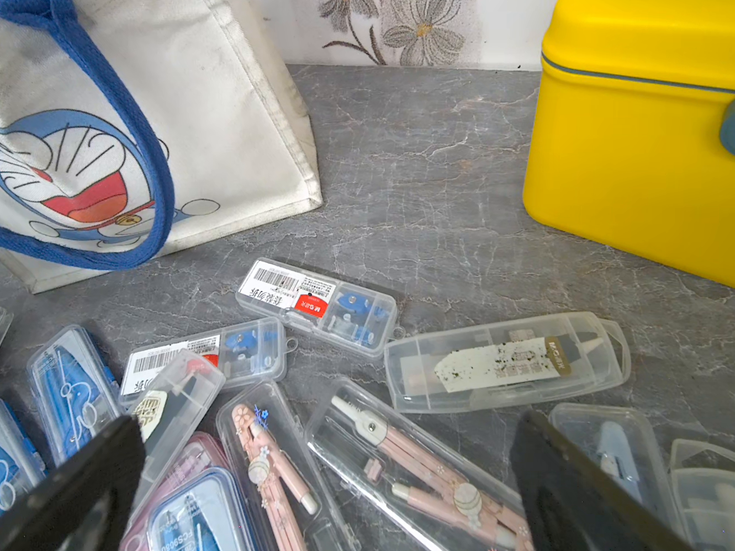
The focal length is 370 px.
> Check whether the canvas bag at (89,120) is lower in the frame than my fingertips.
No.
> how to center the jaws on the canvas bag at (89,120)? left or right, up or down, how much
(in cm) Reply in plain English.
That's 14.3 cm to the left and 4.1 cm up.
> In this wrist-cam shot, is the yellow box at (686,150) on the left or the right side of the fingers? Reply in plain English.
Right!
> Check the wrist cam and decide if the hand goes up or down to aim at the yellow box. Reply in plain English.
Up, as the camera sees it.
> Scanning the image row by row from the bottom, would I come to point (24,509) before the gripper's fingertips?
Yes.
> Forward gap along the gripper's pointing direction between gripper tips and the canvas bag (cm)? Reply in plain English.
About 16.7 cm along the axis.
